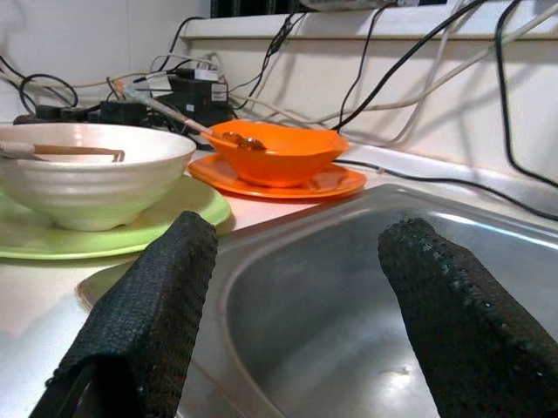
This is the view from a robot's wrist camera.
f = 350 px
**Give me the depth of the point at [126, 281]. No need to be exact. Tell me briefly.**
About 7cm from the camera.

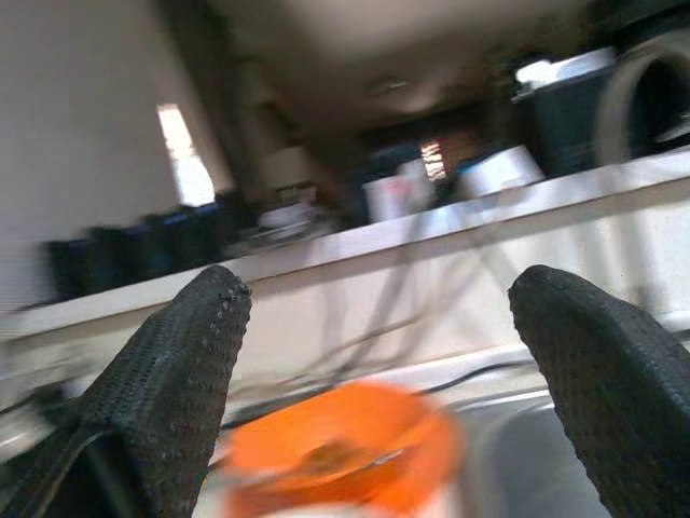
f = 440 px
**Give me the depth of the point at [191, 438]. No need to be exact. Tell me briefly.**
About 7cm from the camera.

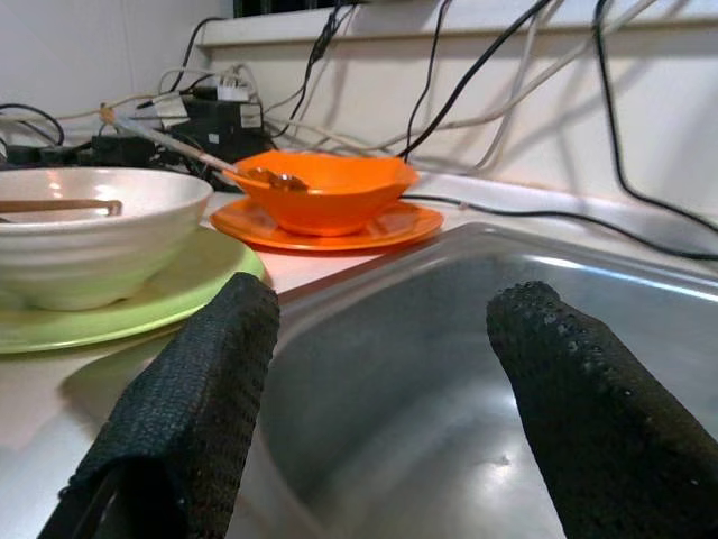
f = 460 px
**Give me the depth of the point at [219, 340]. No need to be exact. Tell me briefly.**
About 7cm from the camera.

